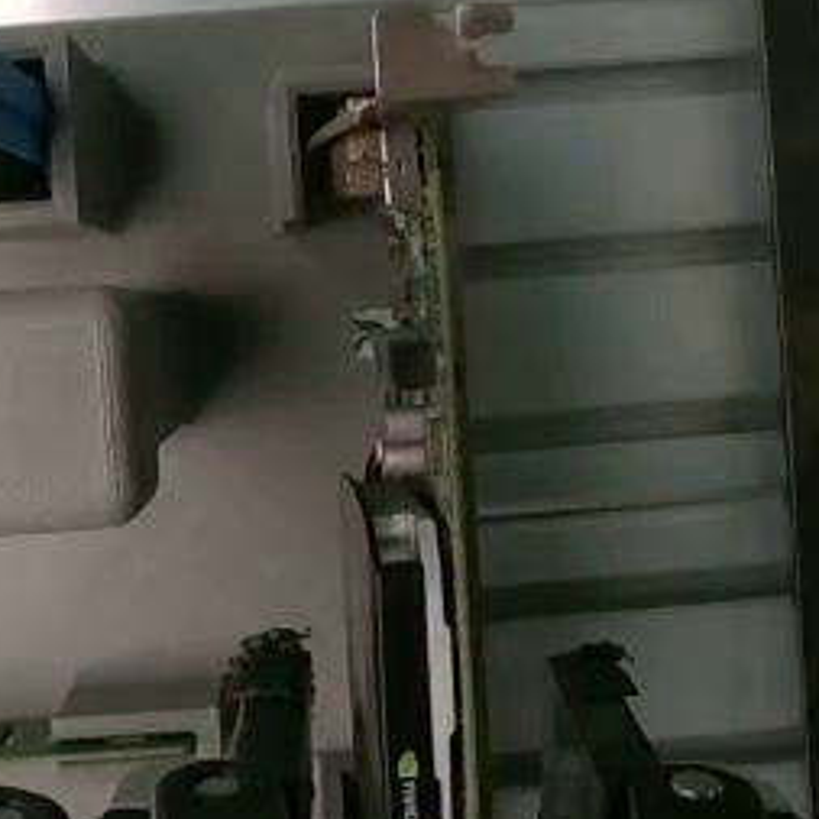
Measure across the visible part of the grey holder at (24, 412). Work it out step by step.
True size ≈ 2.8 cm
Edge pixels: (27, 293), (43, 532)
Apparent size = √((43 - 27)² + (532 - 293)²) = 240 px
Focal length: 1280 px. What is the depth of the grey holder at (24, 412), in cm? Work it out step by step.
Distance from the camera = focal length × true size / apparent size = 1280 × 2.8 / 240 = 14.9 cm
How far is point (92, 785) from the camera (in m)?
0.276
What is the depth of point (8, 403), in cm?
14.9
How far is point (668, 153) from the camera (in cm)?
29.3
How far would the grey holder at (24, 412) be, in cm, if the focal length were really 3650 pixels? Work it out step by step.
Distance from the camera = focal length × true size / apparent size = 3650 × 2.8 / 240 = 42.6 cm
